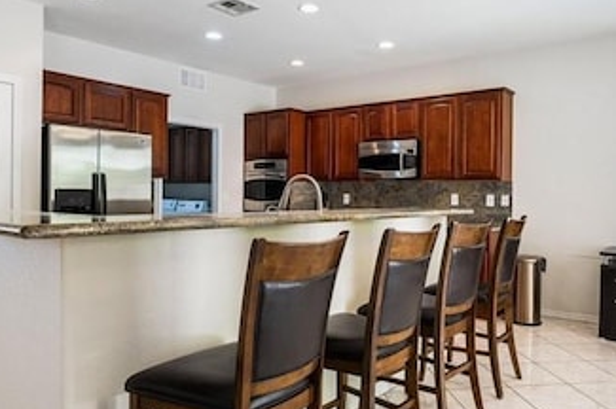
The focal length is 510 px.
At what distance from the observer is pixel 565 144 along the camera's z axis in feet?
16.0

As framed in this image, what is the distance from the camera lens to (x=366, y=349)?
6.06ft

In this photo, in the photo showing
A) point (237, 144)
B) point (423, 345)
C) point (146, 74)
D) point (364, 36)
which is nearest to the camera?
point (423, 345)

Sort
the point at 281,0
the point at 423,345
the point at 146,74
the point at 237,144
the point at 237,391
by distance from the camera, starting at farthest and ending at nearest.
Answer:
the point at 237,144, the point at 146,74, the point at 281,0, the point at 423,345, the point at 237,391

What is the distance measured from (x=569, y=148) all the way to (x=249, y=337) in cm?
451

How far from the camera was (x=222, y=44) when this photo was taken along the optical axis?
17.1ft

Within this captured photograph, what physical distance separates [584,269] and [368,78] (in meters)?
3.31

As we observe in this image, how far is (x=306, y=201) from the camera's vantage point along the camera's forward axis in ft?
16.8

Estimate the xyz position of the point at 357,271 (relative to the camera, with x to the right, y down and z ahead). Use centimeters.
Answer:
(29, 38, 288)

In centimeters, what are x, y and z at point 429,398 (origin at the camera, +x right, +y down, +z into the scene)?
(73, 115, 299)

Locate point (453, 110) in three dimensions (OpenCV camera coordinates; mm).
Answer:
(1566, -999, 5325)

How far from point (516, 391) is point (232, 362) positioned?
2135mm

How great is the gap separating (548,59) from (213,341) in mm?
4505

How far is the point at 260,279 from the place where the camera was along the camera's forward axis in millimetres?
1394

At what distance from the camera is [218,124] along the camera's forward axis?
6586 millimetres

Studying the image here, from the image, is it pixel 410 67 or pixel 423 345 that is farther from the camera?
pixel 410 67

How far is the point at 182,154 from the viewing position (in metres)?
7.22

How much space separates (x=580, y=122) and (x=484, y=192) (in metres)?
1.17

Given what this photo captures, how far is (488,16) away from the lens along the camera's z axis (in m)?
4.17

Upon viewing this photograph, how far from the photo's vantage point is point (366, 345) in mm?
1848

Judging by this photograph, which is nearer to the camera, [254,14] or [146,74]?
[254,14]

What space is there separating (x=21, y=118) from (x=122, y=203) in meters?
1.08
